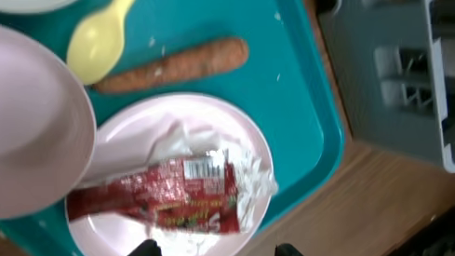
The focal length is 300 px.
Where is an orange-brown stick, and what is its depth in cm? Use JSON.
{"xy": [220, 55], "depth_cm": 23.3}
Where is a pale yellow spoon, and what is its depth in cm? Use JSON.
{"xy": [97, 45], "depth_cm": 21.1}
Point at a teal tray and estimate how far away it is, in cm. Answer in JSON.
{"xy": [187, 11], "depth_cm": 23.9}
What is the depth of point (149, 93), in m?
0.245
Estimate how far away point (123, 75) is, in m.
0.222
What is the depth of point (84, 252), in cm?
25.8
